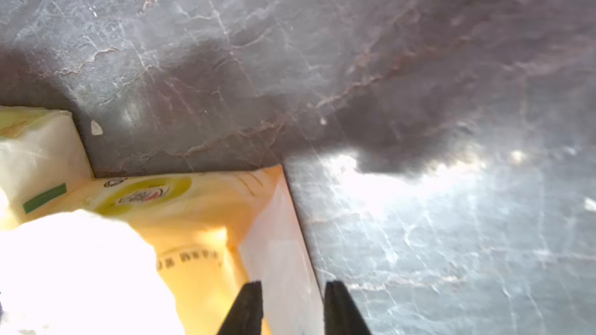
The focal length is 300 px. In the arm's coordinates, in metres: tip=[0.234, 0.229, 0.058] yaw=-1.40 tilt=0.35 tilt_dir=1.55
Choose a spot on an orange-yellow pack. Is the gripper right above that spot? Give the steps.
Orange-yellow pack: pixel (217, 222)
Where the gripper would land: (326, 208)
Error right in the picture ≈ -0.026 m
Error up in the picture ≈ 0.020 m (as if seen from straight overhead; perspective puts the point's pixel below the landing spot)
Picture right, in the arm's axes = (cos(yaw), sin(yaw)) = (cos(-1.40), sin(-1.40)) = (0.170, -0.985)
Picture up, in the arm's axes = (-sin(yaw), cos(yaw)) = (0.985, 0.170)
Move = error right · picture right + error up · picture up = -0.026 · (0.170, -0.985) + 0.020 · (0.985, 0.170) = (0.015, 0.029) m
Target = tip + move = (0.234, 0.229) + (0.015, 0.029) = (0.249, 0.258) m
Distance to move = √(0.015² + 0.029²) = 0.033 m
Lined up (within 0.02 m)? 0.033 ≥ 0.02, so no
